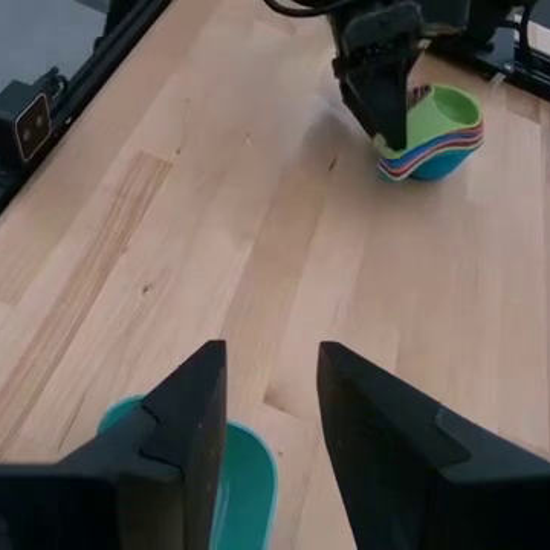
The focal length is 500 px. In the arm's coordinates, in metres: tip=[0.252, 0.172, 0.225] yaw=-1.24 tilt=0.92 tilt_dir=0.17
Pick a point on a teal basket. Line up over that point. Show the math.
Teal basket: pixel (248, 474)
Going straight down, the gripper lands at: (159, 496)
Error right in the image ≈ 0.047 m
Error up in the image ≈ 0.008 m
Image right, in the arm's axes = (cos(yaw), sin(yaw)) = (cos(-1.24), sin(-1.24)) = (0.325, -0.946)
Image up, in the arm's axes = (-sin(yaw), cos(yaw)) = (0.946, 0.325)
Move = error right × image right + error up × image up = 0.047 × (0.325, -0.946) + 0.008 × (0.946, 0.325) = (0.023, -0.042) m
Target = tip + move = (0.252, 0.172) + (0.023, -0.042) = (0.275, 0.130) m
Distance to move = √(0.023² + (-0.042)²) = 0.048 m
Lined up before the move (within 0.02 m)? 0.048 ≥ 0.02, so no
